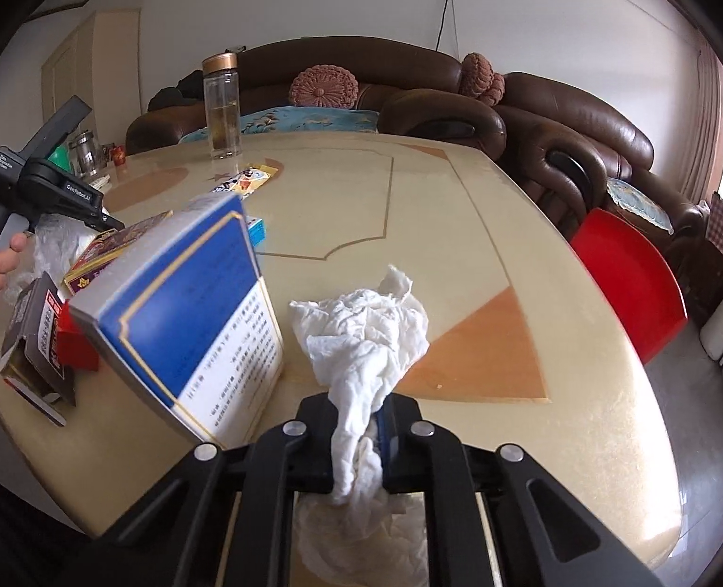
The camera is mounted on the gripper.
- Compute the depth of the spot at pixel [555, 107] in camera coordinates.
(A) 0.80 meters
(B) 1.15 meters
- (B) 1.15 meters
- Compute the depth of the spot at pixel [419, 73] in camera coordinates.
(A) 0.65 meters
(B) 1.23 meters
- (B) 1.23 meters
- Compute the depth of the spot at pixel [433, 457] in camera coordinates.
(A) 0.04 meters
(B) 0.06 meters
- (B) 0.06 meters
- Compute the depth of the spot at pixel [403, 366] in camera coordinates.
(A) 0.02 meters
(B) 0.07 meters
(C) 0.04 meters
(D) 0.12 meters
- (D) 0.12 meters
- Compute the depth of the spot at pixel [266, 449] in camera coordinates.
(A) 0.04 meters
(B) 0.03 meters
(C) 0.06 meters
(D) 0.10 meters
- (C) 0.06 meters
